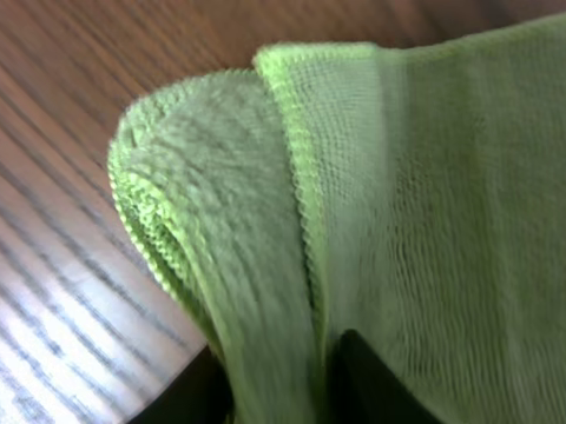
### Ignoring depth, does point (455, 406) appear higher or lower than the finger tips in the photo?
Lower.

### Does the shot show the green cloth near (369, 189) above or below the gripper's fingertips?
Above.

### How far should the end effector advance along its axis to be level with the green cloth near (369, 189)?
4.8 cm.

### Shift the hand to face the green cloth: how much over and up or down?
2.9 cm to the right, then 2.3 cm up.

